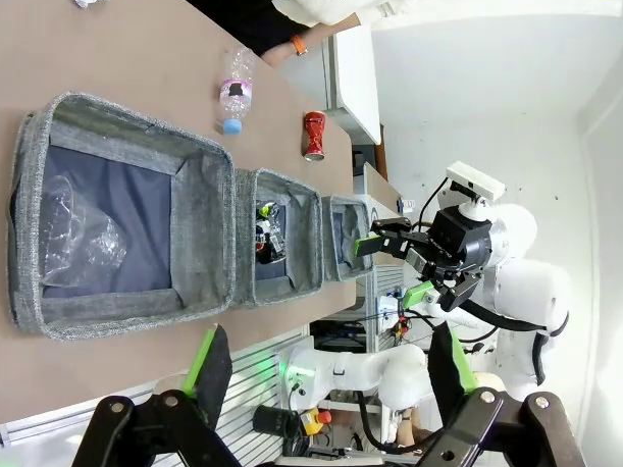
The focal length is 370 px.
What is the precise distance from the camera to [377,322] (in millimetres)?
2087

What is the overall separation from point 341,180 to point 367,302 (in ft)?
3.691

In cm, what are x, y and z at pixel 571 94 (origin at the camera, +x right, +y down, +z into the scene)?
(250.3, -135.0, 276.2)

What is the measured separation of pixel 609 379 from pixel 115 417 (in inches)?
143.04

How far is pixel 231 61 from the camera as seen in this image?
2.112 ft

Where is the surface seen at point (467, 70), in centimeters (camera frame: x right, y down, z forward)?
(139.3, -145.7, 289.0)

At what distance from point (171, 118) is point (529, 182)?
3.729 metres

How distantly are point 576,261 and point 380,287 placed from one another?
2.342 metres

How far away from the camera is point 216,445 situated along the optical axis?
0.261 feet

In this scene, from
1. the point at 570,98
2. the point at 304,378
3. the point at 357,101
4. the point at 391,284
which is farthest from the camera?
the point at 570,98

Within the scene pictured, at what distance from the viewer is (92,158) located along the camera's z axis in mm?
374

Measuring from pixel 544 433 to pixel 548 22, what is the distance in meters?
3.053

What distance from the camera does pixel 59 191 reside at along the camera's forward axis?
333 millimetres

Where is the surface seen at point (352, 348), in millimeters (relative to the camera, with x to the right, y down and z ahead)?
(270, 755, 2351)

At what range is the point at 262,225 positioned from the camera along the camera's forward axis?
2.198 ft

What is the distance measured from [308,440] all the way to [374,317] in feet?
3.484

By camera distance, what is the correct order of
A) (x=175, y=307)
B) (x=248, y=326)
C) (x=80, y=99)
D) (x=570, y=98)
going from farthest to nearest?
1. (x=570, y=98)
2. (x=248, y=326)
3. (x=175, y=307)
4. (x=80, y=99)

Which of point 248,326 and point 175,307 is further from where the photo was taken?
point 248,326

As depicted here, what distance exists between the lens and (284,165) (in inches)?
32.64

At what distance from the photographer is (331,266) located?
0.882 m

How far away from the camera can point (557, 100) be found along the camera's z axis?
9.647 feet

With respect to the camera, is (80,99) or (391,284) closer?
(80,99)
